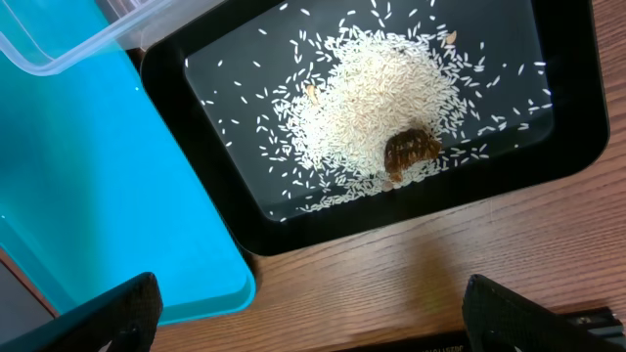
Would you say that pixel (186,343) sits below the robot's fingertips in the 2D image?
Yes.
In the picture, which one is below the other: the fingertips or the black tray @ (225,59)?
In the picture, the fingertips are below the black tray @ (225,59).
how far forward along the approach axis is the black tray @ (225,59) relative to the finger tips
It's 19.2cm.
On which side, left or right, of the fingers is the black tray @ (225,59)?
Easy: left.
